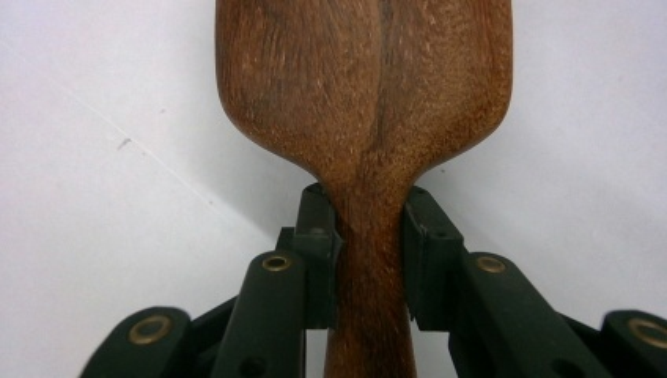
> Is point (x=449, y=166) in excess of 8 inches from the lens? (yes/no)
no
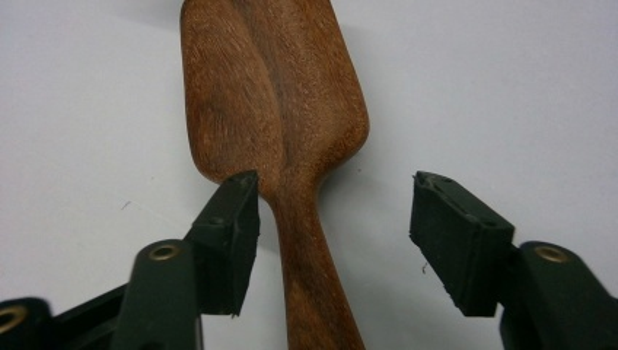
> Is point (x=330, y=203) in excess of 2.6 inches from the lens? (yes/no)
yes
